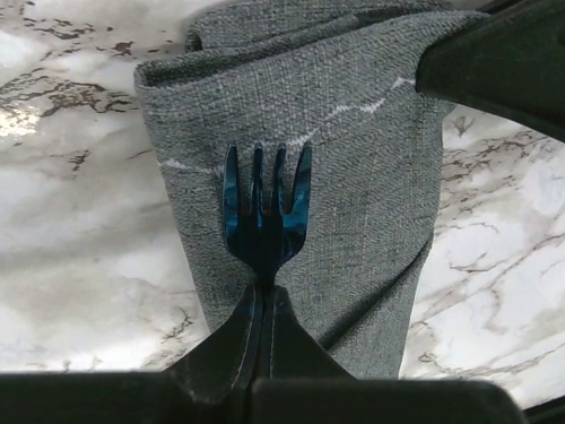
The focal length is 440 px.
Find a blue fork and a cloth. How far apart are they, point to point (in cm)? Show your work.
Blue fork: at (264, 234), depth ≈ 12.8 cm
Cloth: at (314, 70), depth ≈ 11.6 cm
Offset in the image plane ≈ 4.5 cm
Depth offset = 12.8 - 11.6 = 1.2 cm
Distance = sqrt(offset in the image plane^2 + depth offset^2) = sqrt(4.5^2 + 1.2^2) = 4.7 cm
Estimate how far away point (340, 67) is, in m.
0.12
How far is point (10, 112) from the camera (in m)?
0.12
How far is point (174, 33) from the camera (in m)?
0.12
